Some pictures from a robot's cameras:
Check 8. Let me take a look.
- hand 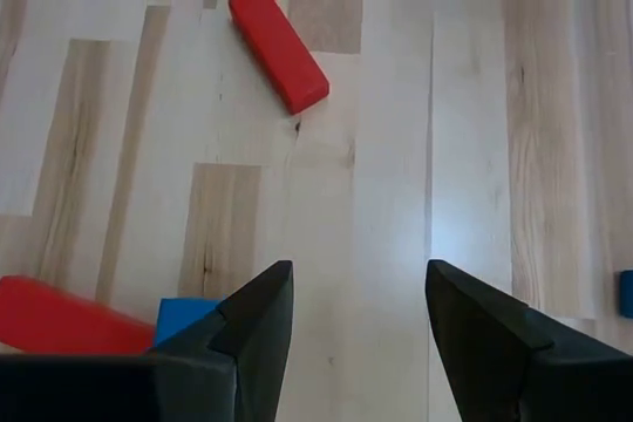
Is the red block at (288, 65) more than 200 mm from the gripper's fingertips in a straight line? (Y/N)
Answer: N
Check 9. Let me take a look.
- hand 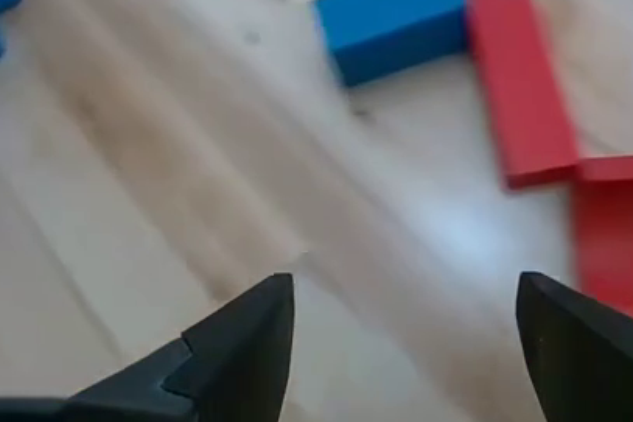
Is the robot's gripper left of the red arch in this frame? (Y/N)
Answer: Y
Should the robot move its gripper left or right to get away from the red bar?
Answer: left
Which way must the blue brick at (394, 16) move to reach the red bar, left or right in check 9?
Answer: right
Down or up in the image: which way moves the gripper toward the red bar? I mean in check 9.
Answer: up
